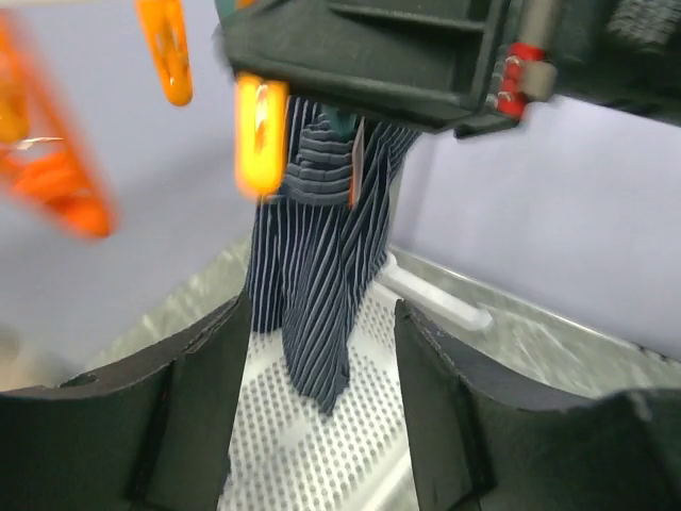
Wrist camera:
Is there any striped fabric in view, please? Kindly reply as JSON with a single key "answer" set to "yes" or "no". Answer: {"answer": "yes"}
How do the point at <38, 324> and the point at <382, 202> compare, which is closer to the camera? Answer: Between the point at <38, 324> and the point at <382, 202>, the one that comes first in depth is the point at <382, 202>.
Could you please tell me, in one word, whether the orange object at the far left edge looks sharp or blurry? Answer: Blurry
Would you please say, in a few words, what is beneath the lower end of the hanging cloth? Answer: A white perforated surface
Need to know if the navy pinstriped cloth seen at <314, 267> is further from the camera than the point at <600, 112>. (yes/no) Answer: No.
